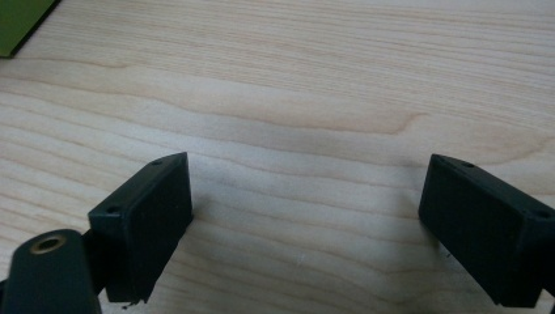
Let me know the depth of the table located at x=327, y=84. Reply in plain English.
Answer: Roughly 127mm.
At what distance from the camera does the spot at x=220, y=87 appear? Reply in plain English.
Answer: Roughly 127mm.
Say the depth of the spot at x=126, y=33. Reply in plain English.
Answer: It's about 144mm away.
Verify: the spot at x=125, y=211 has smaller depth from the camera than the spot at x=198, y=211. (Y/N)
Answer: Y
